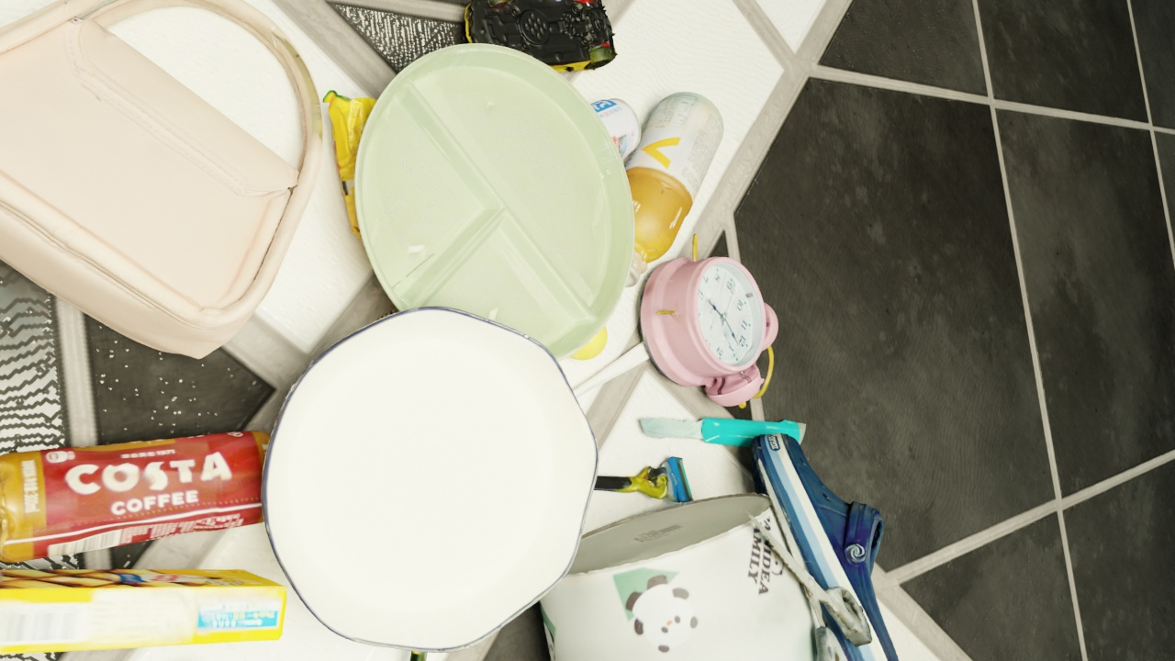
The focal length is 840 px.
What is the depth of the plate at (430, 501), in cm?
51.8
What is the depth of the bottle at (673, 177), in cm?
73.4
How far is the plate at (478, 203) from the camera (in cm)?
59.8
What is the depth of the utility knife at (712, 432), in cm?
78.7
